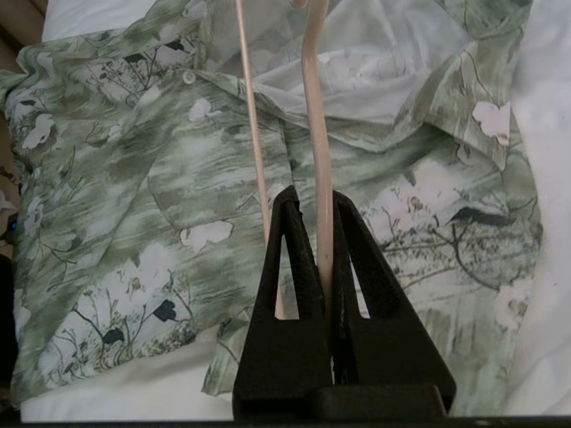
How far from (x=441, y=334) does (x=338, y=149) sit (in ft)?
0.494

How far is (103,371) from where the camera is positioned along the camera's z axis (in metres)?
0.266

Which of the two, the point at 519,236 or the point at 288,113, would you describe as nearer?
the point at 519,236

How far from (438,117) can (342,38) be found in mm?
141

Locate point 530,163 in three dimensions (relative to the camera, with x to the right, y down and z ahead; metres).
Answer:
(0.162, -0.033, 0.253)

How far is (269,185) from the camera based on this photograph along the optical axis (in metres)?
0.307

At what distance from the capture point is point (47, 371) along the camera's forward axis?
0.940 feet

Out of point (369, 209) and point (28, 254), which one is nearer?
point (369, 209)

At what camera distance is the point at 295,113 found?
318 millimetres

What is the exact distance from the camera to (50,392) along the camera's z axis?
0.284m

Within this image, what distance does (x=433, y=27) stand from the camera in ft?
1.053

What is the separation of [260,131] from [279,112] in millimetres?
24

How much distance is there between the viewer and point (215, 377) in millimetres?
232

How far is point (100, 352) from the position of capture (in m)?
0.273

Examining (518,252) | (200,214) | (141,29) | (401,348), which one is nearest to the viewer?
(401,348)

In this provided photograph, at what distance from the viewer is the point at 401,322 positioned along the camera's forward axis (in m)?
0.083

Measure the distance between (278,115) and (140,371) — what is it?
0.222 meters

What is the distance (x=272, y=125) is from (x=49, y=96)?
31.1 cm

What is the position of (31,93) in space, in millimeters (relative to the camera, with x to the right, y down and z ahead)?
(-318, -151, 477)

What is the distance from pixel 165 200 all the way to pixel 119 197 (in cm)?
5.3

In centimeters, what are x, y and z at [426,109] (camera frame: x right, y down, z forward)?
(9.6, -7.1, 26.1)

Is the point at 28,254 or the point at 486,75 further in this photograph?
the point at 28,254

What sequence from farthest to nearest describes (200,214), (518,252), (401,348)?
(200,214), (518,252), (401,348)
